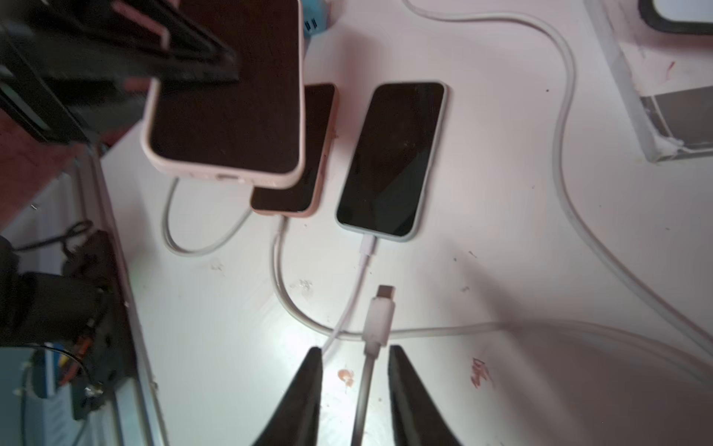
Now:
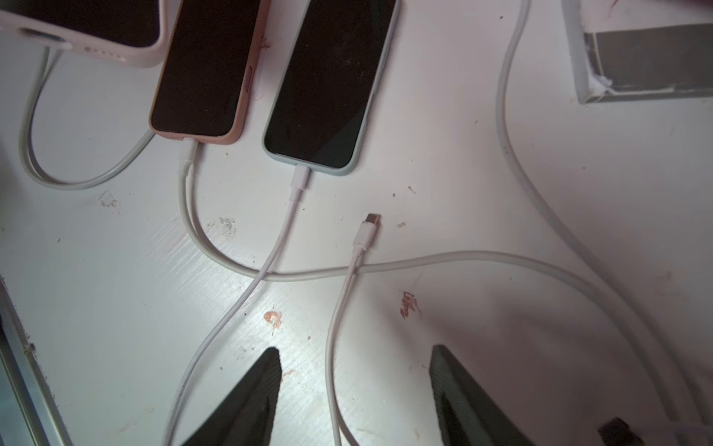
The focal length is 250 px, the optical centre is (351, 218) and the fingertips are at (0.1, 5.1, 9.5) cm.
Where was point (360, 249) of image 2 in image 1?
[425, 312]
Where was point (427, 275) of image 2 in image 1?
[498, 342]
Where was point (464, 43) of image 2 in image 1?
[512, 116]
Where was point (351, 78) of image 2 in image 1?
[409, 158]
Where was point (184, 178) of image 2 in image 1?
[273, 247]
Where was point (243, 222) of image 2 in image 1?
[318, 284]
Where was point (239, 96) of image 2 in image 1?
[316, 179]
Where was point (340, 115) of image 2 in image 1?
[401, 190]
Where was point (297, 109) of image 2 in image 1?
[363, 187]
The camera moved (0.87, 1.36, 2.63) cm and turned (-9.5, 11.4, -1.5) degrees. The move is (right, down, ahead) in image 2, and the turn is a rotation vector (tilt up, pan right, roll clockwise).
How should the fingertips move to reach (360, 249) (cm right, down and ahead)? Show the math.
In image 1: (425, 312)
Lens distortion: small, but non-square pixels can throw off triangulation
Estimated depth ≈ 17.2 cm
Right of the camera = (x - centre x) * depth / focal length = (360 - 351) * 17.2 / 250 = 0.6 cm
Down from the camera = (y - centre y) * depth / focal length = (249 - 218) * 17.2 / 250 = 2.1 cm
Offset = (right, down, depth) - fingertips = (0.6, 2.1, 17.2) - (0.1, 5.1, 9.5) = (0.5, -3.0, 7.7) cm
If I closed now, would that point be between the fingertips? no
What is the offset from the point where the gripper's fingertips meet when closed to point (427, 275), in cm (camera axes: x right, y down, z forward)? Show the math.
In image 1: (498, 342)
Lens distortion: small, but non-square pixels can throw off triangulation
Estimated depth ≈ 16.7 cm
Right of the camera ≈ 5.1 cm
Down from the camera ≈ 3.5 cm
Offset = (right, down, depth) - fingertips = (5.1, 3.5, 16.7) - (0.1, 5.1, 9.5) = (5.0, -1.6, 7.2) cm
If I closed now, would that point be between the fingertips? no
